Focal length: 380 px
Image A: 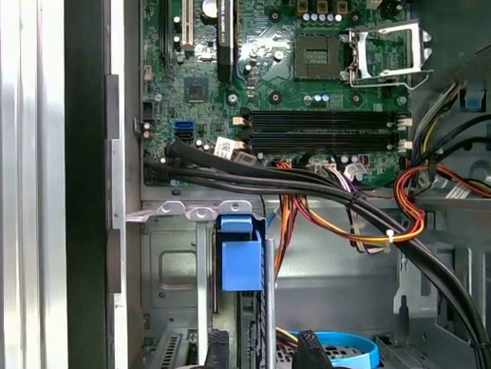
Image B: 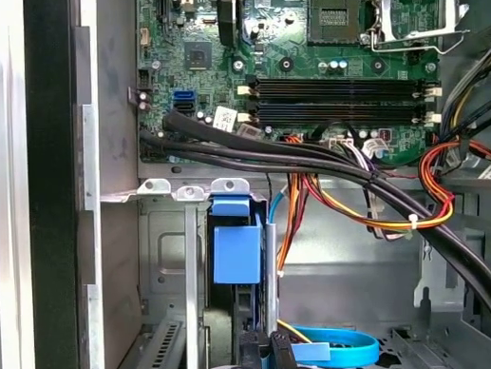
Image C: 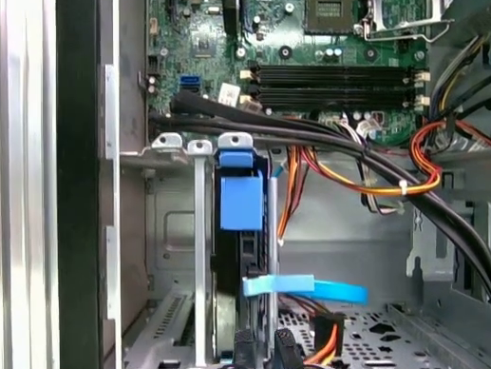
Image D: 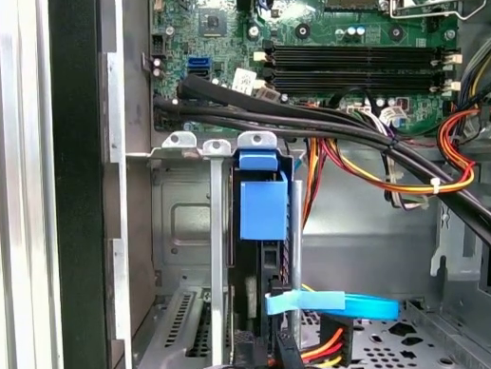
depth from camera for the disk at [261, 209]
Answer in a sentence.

The distance between the lens and the disk at [261, 209] is 16.8 centimetres.

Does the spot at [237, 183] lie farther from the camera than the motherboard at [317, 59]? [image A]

no

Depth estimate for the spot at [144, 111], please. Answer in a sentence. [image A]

Looking through the camera, the spot at [144, 111] is about 32.8 centimetres away.

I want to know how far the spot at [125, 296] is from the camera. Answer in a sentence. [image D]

The camera's distance to the spot at [125, 296] comes out to 15.9 centimetres.

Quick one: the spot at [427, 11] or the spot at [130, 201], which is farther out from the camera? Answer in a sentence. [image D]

Between the spot at [130, 201] and the spot at [427, 11], the more distant from the lens is the spot at [427, 11].

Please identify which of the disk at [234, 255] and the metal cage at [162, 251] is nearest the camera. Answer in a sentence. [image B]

Between the disk at [234, 255] and the metal cage at [162, 251], the lens is nearest to the disk.

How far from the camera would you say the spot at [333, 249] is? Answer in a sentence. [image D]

The estimated depth of the spot at [333, 249] from the camera is 33.1 centimetres.

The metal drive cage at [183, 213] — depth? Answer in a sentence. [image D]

Measured from the camera, the metal drive cage at [183, 213] is 32.3 centimetres away.

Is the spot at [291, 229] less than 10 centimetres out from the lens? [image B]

no

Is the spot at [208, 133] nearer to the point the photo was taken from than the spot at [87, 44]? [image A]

no

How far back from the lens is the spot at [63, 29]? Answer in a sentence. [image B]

The camera's distance to the spot at [63, 29] comes out to 15.0 centimetres.

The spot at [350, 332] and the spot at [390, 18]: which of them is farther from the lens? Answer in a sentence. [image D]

When the spot at [350, 332] and the spot at [390, 18] are compared by camera distance, the farther is the spot at [390, 18].

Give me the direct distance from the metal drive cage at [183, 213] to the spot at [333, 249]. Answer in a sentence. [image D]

The distance from the metal drive cage at [183, 213] to the spot at [333, 249] is 13.6 centimetres.

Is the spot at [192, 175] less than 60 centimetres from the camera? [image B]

yes

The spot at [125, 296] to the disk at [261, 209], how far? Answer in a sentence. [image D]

The segment joining the spot at [125, 296] and the disk at [261, 209] has a length of 7.0 centimetres.

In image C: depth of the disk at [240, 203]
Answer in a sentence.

Seen from the camera, the disk at [240, 203] lies at a depth of 18.9 centimetres.

